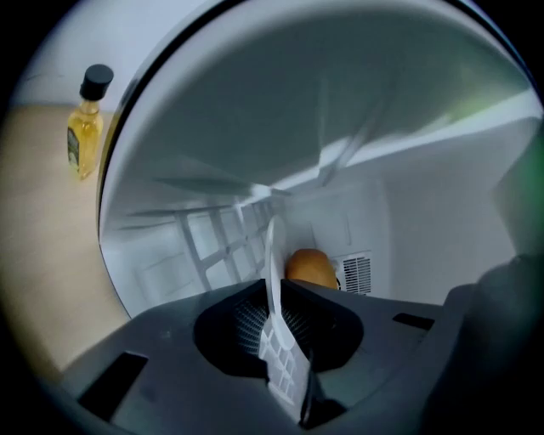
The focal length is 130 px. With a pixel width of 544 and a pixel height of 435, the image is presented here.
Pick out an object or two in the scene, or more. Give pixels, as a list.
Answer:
- bottle (82, 128)
- thin white strip (273, 251)

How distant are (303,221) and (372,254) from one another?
5.19 inches

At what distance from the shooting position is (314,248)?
0.675 feet

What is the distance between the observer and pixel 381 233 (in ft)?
0.550

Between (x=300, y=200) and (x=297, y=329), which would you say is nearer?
(x=297, y=329)

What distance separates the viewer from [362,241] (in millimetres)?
180

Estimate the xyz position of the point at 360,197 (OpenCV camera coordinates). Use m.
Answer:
(0.133, -0.030, 0.171)

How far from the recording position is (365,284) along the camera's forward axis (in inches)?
7.32

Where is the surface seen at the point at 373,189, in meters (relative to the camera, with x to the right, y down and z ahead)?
(0.152, -0.043, 0.162)

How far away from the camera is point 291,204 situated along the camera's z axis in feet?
0.668

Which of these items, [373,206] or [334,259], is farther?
[334,259]

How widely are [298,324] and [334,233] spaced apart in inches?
5.92

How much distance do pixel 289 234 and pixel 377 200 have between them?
0.152 meters

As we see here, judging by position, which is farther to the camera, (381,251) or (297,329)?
(381,251)

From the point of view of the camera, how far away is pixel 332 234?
0.633ft

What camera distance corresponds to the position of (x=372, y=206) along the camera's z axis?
167 mm

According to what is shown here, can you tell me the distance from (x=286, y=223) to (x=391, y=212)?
0.551 feet

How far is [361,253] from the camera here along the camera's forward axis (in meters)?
0.183
